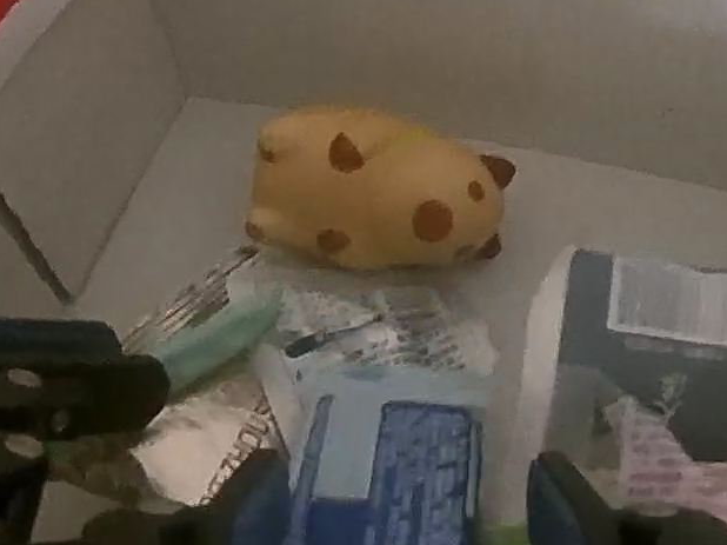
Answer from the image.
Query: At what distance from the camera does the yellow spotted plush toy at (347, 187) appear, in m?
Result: 0.247 m
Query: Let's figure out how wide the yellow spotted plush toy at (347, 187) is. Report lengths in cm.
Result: 4.5 cm
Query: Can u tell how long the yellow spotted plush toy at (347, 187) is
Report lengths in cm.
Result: 7.3 cm
